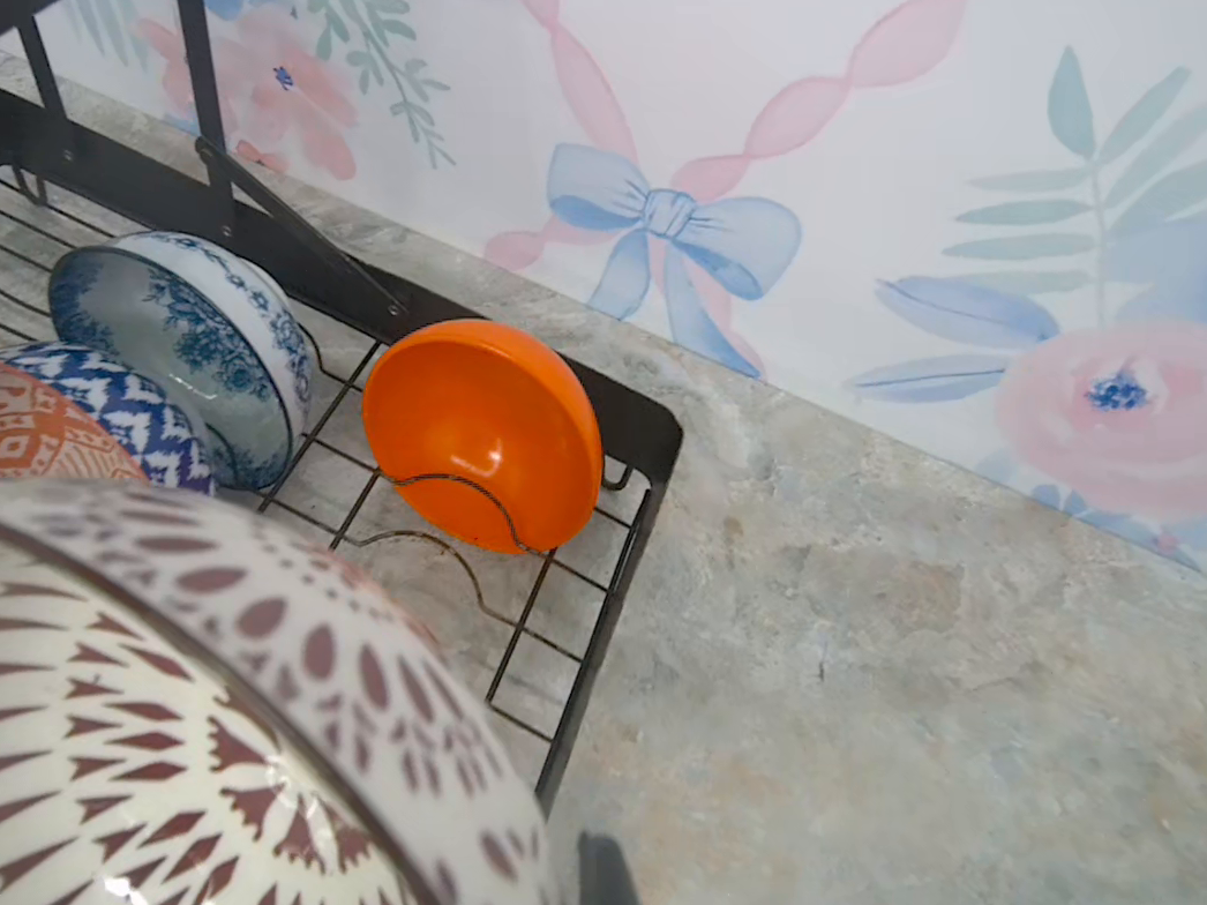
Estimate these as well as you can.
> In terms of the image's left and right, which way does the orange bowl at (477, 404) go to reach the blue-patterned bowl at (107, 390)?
left
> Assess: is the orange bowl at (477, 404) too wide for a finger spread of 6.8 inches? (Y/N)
N
